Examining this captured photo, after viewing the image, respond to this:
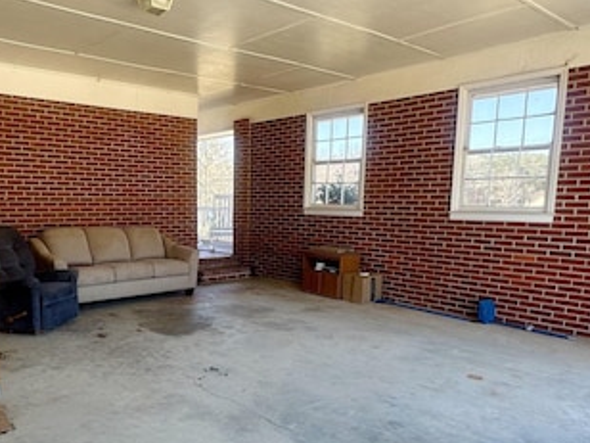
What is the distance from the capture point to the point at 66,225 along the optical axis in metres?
6.16

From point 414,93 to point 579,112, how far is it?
5.60 feet

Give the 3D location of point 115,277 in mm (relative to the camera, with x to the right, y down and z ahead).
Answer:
(-2110, 652, 5569)

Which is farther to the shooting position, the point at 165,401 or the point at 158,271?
the point at 158,271

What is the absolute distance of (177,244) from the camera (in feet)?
23.1

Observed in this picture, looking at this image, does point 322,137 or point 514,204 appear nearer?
point 514,204

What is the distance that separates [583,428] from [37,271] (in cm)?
494

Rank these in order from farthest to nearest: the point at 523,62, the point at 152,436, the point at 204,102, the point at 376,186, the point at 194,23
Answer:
the point at 204,102 > the point at 376,186 > the point at 523,62 > the point at 194,23 > the point at 152,436

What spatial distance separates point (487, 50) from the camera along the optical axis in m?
5.87

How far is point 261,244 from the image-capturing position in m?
8.20

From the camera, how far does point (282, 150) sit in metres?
7.89

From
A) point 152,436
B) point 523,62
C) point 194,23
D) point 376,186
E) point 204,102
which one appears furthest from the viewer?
point 204,102

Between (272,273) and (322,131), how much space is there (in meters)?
2.26

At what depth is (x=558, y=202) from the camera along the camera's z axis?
5.51 metres

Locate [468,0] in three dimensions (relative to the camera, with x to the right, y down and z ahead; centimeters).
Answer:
(126, -167, 445)

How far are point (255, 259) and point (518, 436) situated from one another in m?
5.70

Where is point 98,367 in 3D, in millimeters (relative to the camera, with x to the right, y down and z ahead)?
(-1499, 1109, 3537)

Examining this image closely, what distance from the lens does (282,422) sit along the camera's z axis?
2838 mm

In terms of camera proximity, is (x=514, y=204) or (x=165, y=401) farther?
(x=514, y=204)

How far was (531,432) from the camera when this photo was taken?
3018mm

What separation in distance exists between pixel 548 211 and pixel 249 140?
4411mm

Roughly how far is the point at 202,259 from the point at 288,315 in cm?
291

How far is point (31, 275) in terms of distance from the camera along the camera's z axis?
15.4 feet
